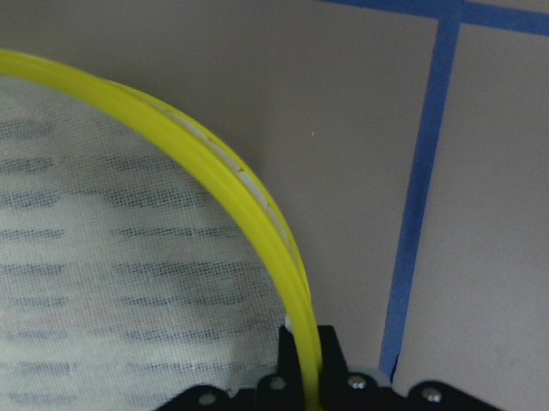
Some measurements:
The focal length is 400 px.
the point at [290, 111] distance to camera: 7.4 inches.
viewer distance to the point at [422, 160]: 7.5 inches.
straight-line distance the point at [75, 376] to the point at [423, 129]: 7.7 inches.
